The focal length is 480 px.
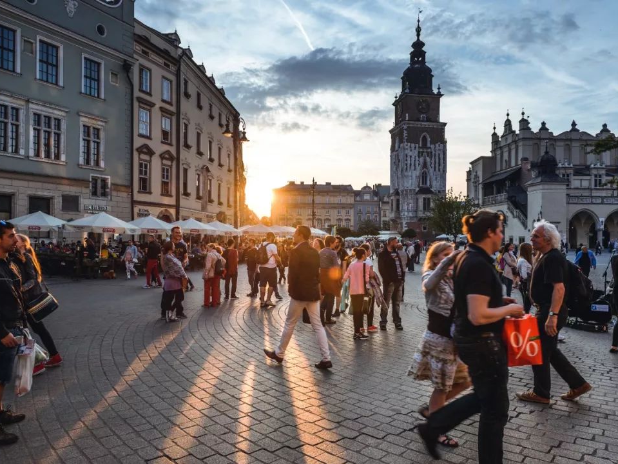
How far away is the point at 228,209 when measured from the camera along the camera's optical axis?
1940 inches

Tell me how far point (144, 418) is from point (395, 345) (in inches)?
191

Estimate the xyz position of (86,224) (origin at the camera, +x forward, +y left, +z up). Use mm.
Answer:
(20248, 9499, 327)

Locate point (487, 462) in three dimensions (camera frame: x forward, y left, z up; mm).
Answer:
(3540, -1301, -1679)

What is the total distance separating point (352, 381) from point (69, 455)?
11.4 feet

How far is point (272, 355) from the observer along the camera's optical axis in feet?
23.1

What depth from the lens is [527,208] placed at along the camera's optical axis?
5255 cm

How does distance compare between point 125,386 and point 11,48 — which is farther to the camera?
point 11,48

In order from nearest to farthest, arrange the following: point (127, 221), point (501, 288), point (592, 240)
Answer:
1. point (501, 288)
2. point (127, 221)
3. point (592, 240)

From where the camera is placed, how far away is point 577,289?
5.69 metres

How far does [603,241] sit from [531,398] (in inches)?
2246

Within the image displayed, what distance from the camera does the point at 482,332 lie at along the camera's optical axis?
11.6ft

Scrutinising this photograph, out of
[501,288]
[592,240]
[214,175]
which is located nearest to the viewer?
[501,288]

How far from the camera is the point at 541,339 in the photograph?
18.0 ft

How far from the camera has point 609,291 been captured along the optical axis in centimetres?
1174

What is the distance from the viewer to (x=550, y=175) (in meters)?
48.3

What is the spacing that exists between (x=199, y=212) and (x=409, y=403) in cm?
3582

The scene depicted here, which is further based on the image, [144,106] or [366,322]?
[144,106]

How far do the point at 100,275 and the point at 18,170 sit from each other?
769cm

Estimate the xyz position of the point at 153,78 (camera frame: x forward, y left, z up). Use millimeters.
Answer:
(31948, 10452, 10266)

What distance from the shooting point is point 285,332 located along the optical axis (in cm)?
708

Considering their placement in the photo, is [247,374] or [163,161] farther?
[163,161]

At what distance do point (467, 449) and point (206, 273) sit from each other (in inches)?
364
